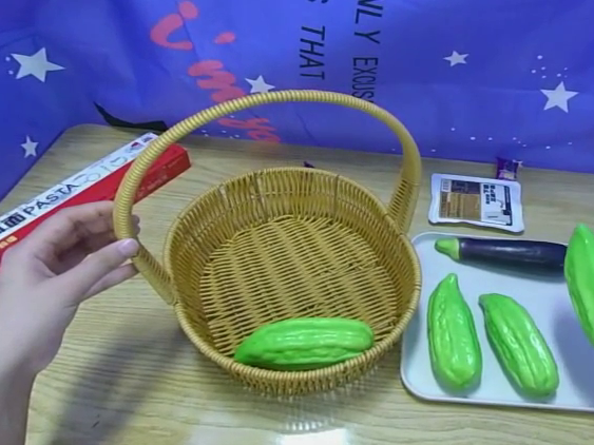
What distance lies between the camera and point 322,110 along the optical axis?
66.7 centimetres

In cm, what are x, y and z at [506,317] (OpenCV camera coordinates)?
(20.3, 10.5, 48.8)

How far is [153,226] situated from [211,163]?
0.477 feet

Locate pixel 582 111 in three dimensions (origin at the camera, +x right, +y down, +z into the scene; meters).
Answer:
(0.356, -0.155, 0.589)

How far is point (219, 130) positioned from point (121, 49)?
17.3cm

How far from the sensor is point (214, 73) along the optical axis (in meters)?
0.62

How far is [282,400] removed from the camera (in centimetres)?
50.7

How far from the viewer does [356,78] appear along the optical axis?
0.58 meters

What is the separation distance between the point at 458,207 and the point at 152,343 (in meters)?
0.38

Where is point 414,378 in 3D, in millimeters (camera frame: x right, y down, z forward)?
(112, 166, 497)

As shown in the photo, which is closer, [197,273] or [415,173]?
[415,173]

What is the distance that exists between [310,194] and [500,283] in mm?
250

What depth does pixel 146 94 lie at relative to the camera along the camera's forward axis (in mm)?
703

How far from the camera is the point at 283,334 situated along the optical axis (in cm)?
49.2

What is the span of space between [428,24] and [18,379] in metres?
0.47

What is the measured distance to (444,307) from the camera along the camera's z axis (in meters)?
0.51

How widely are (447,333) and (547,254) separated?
163 millimetres

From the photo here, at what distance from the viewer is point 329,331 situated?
1.597 ft

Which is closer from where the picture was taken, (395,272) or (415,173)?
(415,173)

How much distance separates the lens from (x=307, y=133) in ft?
2.35
